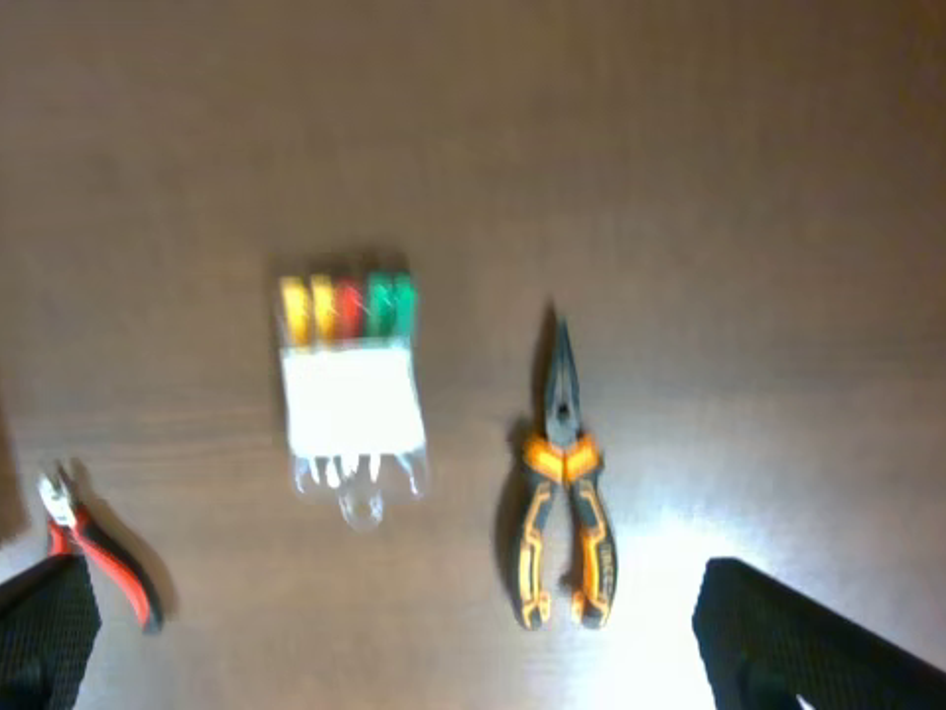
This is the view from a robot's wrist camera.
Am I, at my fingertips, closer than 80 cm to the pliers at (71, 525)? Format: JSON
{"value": true}
